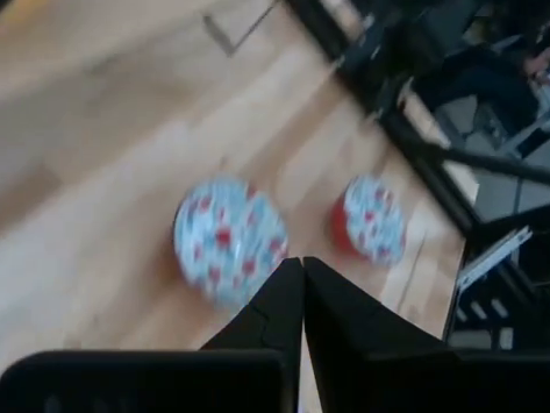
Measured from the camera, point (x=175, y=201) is 15.0 inches away.
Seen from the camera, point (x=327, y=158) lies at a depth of 21.6 inches.
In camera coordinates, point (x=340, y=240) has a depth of 18.7 inches.
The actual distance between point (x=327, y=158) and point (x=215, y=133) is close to 7.2 inches.
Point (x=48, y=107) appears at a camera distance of 13.1 inches.
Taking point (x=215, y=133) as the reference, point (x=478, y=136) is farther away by 72.0 inches.
